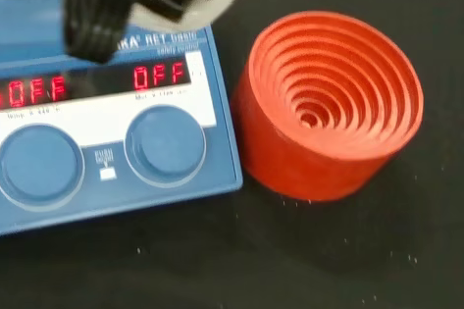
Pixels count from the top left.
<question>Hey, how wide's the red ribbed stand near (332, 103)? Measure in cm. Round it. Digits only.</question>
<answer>9</answer>
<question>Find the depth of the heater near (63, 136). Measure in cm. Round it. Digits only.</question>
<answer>29</answer>
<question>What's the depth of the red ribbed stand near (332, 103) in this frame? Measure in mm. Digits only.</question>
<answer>351</answer>
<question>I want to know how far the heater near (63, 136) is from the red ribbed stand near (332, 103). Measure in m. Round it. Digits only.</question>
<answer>0.16</answer>
